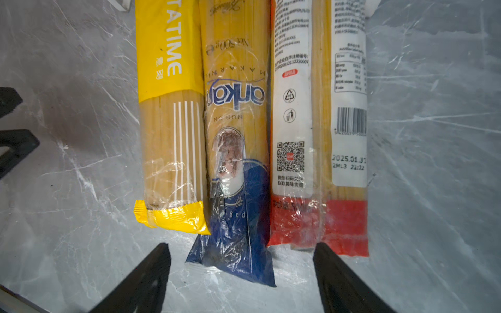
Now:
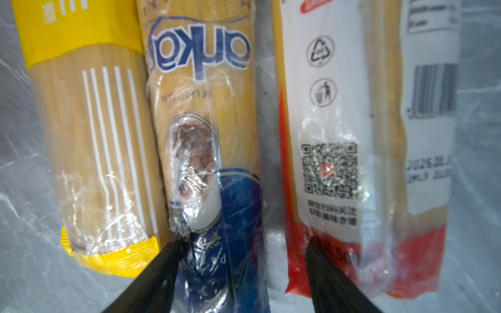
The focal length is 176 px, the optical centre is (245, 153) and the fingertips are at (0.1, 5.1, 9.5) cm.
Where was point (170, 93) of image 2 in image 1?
[219, 116]
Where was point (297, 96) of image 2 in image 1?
[277, 117]
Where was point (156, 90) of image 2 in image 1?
[210, 115]
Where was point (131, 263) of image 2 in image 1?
[185, 217]
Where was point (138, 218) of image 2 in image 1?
[193, 187]
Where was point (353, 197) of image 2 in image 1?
[301, 171]
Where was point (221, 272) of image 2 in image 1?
[242, 223]
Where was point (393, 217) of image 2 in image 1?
[323, 184]
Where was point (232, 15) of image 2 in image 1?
[255, 78]
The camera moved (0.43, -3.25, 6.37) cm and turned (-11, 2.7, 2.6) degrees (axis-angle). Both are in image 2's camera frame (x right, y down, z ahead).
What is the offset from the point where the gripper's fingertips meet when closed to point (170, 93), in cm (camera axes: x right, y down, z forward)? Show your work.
Match in image 1: (219, 116)
Lens distortion: small
Without the rotation = (219, 116) rotated by (11, -2.7, -2.6) degrees = (206, 80)
Parallax in x = 206 - 170 = 36 px
Pixels from centre = 206 - 245 = -39 px
Depth = (focal length · move right - pixels from centre · move ahead) / parallax = (176 · 0.43 - (-39) · 6.37) / 36 = (75.68 - (-248.43)) / 36 = 324.11 / 36 = 9.0 cm
Right of the camera ≈ -3.8 cm
Down from the camera ≈ -2.8 cm
Offset = (right, down, depth) - fingertips = (-3.8, -2.8, 9.0) - (0.1, 5.1, 9.5) = (-3.9, -7.9, -0.5) cm
If I closed now, would that point be between the fingertips? no
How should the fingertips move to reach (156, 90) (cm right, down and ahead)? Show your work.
Match in image 1: (210, 115)
Lens distortion: small
Without the rotation = (210, 115) rotated by (11, -2.7, -2.6) degrees = (196, 79)
Parallax in x = 196 - 156 = 40 px
Pixels from centre = 196 - 245 = -49 px
Depth = (focal length · move right - pixels from centre · move ahead) / parallax = (176 · 0.43 - (-49) · 6.37) / 40 = (75.68 - (-312.13)) / 40 = 387.81 / 40 = 9.7 cm
Right of the camera ≈ -4.9 cm
Down from the camera ≈ -3.2 cm
Offset = (right, down, depth) - fingertips = (-4.9, -3.2, 9.7) - (0.1, 5.1, 9.5) = (-5.0, -8.3, 0.2) cm
If I closed now, would that point be between the fingertips? no
